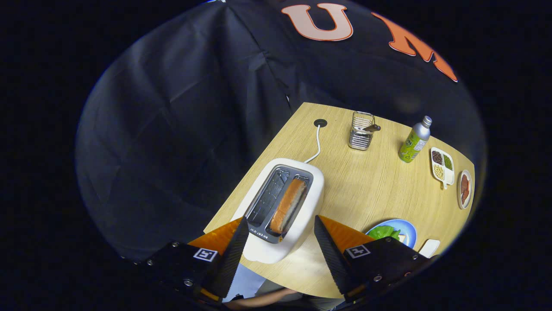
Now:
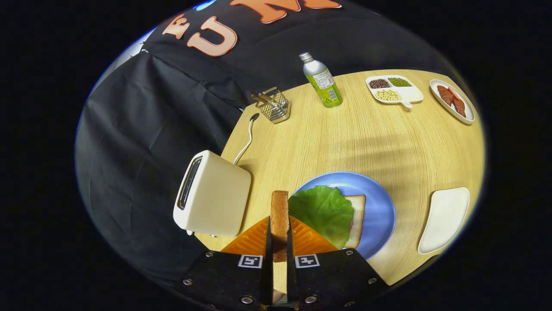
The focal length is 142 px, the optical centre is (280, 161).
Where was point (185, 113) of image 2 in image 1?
[228, 77]
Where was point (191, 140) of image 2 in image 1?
[221, 107]
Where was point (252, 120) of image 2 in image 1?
[318, 125]
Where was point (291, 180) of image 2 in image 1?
[364, 214]
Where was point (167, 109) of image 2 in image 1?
[210, 64]
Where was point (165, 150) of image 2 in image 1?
[187, 111]
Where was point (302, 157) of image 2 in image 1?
[376, 197]
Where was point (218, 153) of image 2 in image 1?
[242, 134]
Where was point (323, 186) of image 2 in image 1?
[391, 229]
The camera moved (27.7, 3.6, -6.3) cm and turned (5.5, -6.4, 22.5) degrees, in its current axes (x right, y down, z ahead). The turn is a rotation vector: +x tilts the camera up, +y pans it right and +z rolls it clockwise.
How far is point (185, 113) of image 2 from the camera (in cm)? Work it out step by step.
Same point in image 1: (228, 77)
Lens distortion: too large to triangulate
Depth by eye ≈ 80.6 cm
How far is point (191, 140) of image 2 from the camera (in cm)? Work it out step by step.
Same point in image 1: (221, 107)
Lens distortion: too large to triangulate
Depth by eye ≈ 84.4 cm
